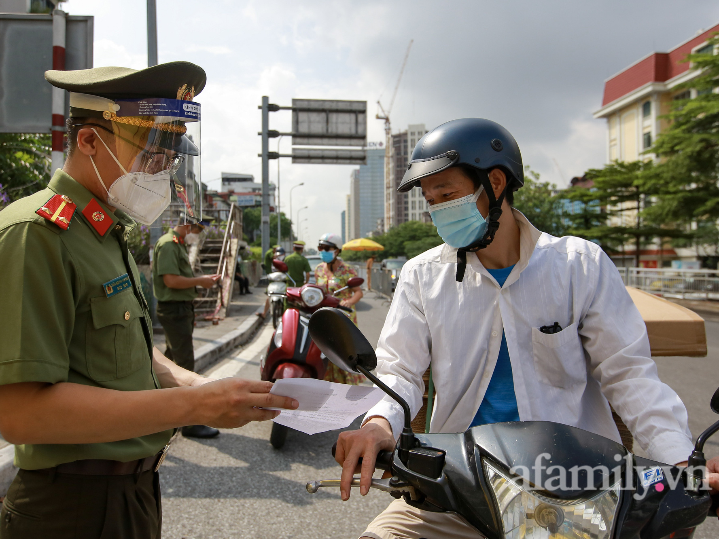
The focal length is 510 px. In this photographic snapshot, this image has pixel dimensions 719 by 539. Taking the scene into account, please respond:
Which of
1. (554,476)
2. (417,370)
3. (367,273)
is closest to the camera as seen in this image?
(554,476)

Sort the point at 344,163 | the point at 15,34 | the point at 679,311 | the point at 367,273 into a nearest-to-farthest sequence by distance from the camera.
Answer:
the point at 679,311
the point at 15,34
the point at 344,163
the point at 367,273

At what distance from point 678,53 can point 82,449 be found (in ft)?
159

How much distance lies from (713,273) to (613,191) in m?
12.9

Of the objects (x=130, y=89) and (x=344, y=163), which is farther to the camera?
(x=344, y=163)

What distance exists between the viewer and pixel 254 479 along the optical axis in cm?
344

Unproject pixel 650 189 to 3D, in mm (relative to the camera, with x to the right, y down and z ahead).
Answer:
(14123, -3902, 24804)

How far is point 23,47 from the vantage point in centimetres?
426

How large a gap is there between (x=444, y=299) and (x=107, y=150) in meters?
1.21

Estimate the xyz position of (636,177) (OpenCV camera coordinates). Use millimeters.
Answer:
(13978, -4658, 25834)

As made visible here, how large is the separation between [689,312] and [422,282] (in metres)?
1.48

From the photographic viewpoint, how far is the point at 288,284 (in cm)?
836

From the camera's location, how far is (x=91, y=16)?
4125mm

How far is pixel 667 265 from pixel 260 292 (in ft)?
103

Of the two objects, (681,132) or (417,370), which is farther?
(681,132)

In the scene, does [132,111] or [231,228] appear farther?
[231,228]

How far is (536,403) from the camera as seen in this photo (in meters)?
1.72

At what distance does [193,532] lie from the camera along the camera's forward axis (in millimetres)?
2751

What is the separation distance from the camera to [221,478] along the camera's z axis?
11.3 feet

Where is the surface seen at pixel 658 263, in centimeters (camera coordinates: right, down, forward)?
(1959, -37, 3353)

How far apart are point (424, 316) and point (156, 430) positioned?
108 centimetres

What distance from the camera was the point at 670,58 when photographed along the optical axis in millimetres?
40701

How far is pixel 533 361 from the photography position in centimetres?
179
